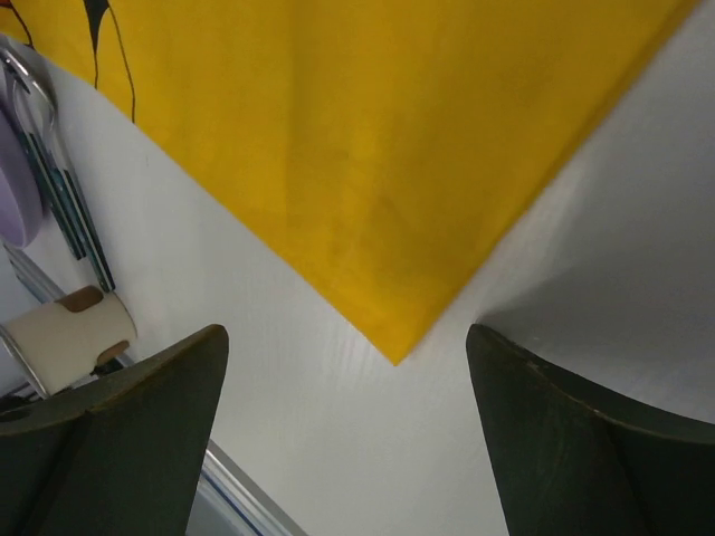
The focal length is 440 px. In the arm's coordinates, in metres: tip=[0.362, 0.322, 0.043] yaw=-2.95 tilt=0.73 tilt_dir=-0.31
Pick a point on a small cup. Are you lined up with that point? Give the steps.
Small cup: pixel (70, 335)
Where the gripper would land if it went straight down: (384, 301)
Offset right in the picture ≈ -0.280 m
Offset up in the picture ≈ -0.138 m
Picture right, in the arm's axes = (cos(yaw), sin(yaw)) = (cos(-2.95), sin(-2.95)) = (-0.982, -0.190)
Picture up, in the arm's axes = (-sin(yaw), cos(yaw)) = (0.190, -0.982)
Move = offset right * picture right + offset up * picture up = -0.280 * (-0.982, -0.190) + (-0.138) * (0.190, -0.982) = (0.249, 0.189) m
Target = tip + move = (0.362, 0.322) + (0.249, 0.189) = (0.611, 0.511) m
Distance to move = sqrt(0.249^2 + 0.189^2) = 0.313 m
Lined up (within 0.02 m)? 0.313 >= 0.02, so no
